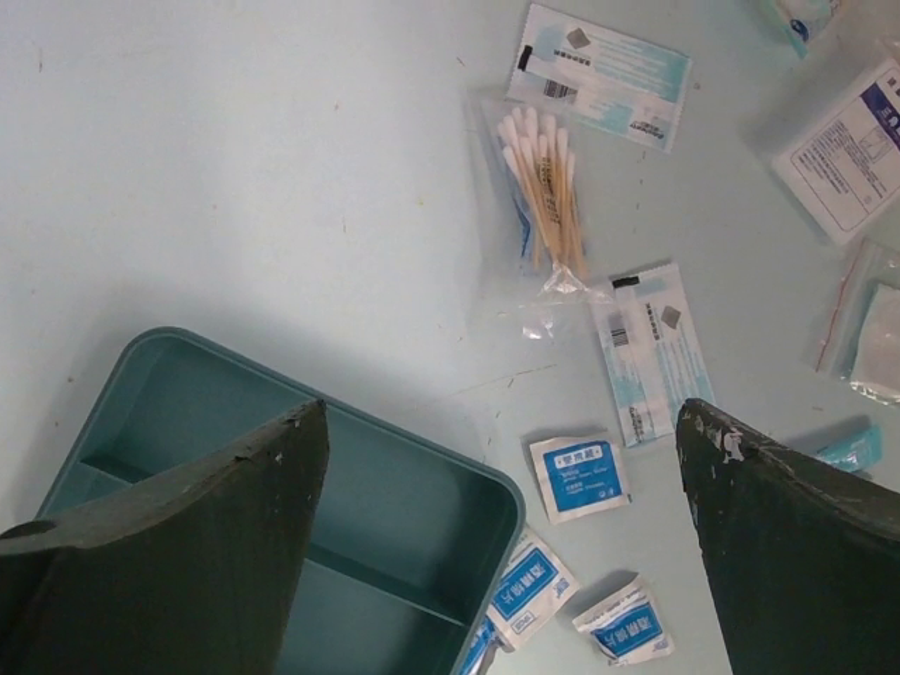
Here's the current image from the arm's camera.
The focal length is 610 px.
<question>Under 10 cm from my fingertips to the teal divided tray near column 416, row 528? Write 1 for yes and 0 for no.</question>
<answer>0</answer>
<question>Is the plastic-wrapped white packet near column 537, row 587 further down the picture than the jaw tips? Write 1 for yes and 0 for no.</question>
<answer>1</answer>
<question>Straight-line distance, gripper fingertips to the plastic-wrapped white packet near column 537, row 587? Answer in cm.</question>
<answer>Approx. 22.6 cm</answer>
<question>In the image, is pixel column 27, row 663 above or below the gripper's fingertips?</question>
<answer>Below</answer>
